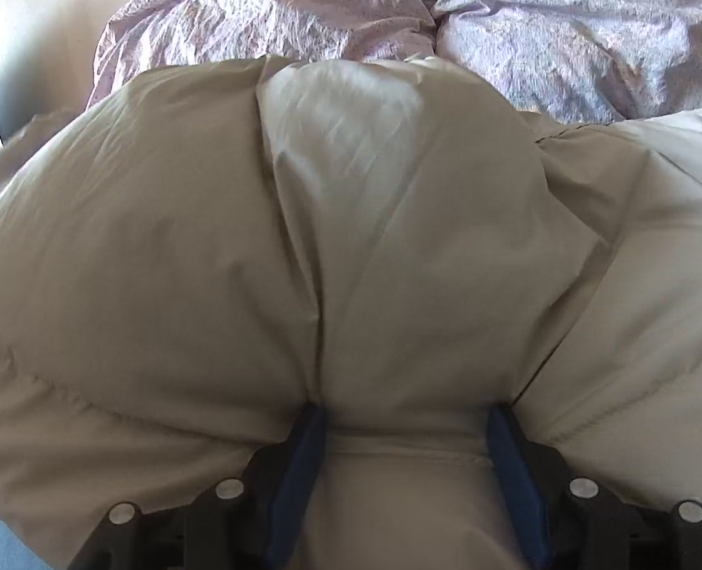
range to the crumpled lilac duvet at pixel (x=597, y=22) (metres): 0.273
pixel (x=145, y=343) camera depth (metres): 0.094
pixel (x=173, y=310) depth from viewpoint (metres): 0.095
camera-to-pixel (x=619, y=59) distance (metres): 0.273
distance the crumpled lilac duvet at pixel (x=597, y=22) to pixel (x=217, y=279) (metres): 0.434
farther of pixel (x=221, y=381) and pixel (x=566, y=17): pixel (x=566, y=17)
line length pixel (x=145, y=343) to pixel (x=620, y=396) (metres): 0.130
estimated depth of pixel (x=217, y=279) (metres): 0.097
